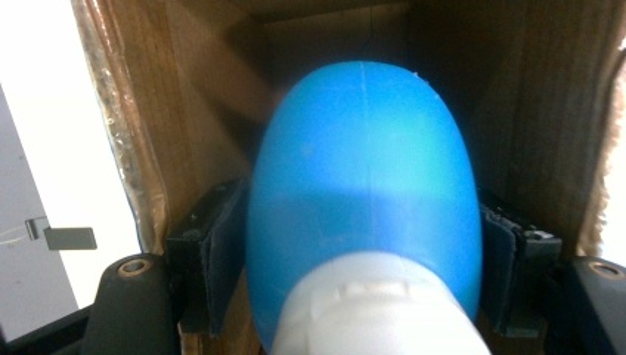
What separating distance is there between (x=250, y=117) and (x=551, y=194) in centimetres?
12.2

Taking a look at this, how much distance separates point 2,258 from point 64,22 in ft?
4.139

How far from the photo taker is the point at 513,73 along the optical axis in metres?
0.089

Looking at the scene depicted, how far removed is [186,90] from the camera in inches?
3.54

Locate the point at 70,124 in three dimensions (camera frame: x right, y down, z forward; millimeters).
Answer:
(-196, -43, 256)

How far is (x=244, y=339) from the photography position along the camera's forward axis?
0.123 meters

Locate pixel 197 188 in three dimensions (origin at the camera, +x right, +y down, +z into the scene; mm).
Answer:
(-29, 3, 80)

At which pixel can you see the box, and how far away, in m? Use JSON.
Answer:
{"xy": [183, 111], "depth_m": 0.088}

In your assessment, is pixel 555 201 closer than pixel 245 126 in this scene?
Yes

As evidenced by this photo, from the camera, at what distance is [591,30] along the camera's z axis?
0.062 metres

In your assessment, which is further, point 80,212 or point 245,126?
point 80,212

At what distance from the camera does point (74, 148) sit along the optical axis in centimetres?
26.2

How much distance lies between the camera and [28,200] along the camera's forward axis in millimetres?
1009

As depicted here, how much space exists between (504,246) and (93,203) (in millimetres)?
309

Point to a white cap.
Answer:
[381,312]

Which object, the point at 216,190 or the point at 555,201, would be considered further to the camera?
the point at 216,190

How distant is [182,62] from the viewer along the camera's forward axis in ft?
0.290

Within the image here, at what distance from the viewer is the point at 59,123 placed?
0.257 meters

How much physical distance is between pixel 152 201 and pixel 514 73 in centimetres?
9.9
